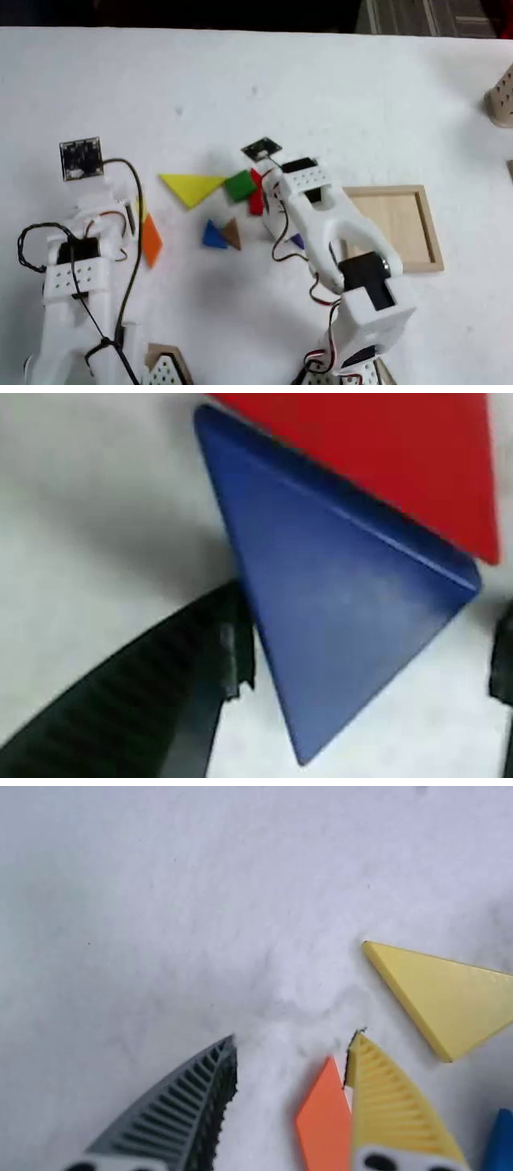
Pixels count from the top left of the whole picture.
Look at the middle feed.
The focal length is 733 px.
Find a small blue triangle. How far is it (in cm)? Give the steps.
Pixel: (339, 581)
Opposite edges: (244, 588), (426, 531)
Size in pixels = sqrt((426 - 244)^2 + (588 - 531)^2) = 191 px
Real size: about 3.2 cm
Depth = focal length * real size / size in pixels = 733 * 3.2 / 191 = 12.3 cm
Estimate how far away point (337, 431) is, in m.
0.111
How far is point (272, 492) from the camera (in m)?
0.116
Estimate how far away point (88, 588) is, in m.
0.128
